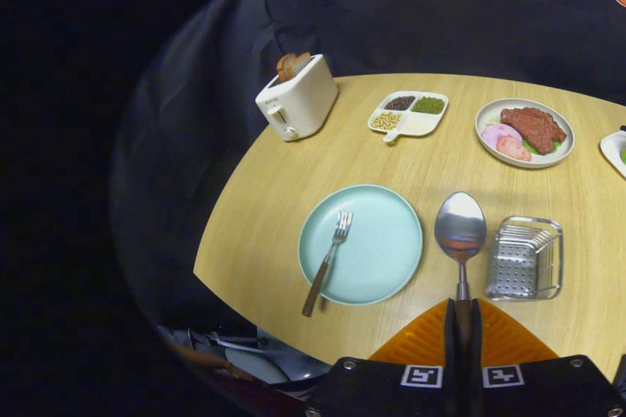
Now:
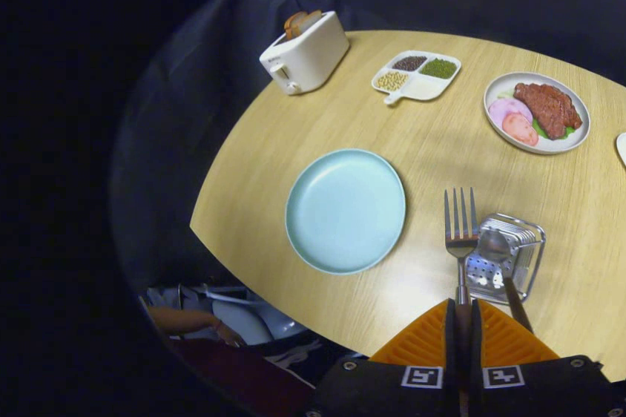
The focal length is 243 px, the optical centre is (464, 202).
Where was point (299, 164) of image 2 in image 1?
[306, 206]
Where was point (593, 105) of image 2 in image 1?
[572, 118]
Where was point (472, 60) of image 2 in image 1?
[456, 95]
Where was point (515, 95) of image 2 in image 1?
[502, 120]
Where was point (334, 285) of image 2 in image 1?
[357, 316]
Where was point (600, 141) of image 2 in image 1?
[586, 148]
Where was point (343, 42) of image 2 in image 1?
[333, 87]
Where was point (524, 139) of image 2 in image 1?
[518, 158]
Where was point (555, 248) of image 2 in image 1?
[570, 248]
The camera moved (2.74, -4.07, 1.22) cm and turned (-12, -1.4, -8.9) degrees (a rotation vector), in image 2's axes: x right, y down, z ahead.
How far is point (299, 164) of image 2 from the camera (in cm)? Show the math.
Same point in image 1: (306, 206)
Lens distortion: too large to triangulate
Depth by eye: about 35.9 cm
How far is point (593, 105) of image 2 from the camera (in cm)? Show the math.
Same point in image 1: (572, 118)
Lens distortion: too large to triangulate
Depth by eye: about 42.7 cm
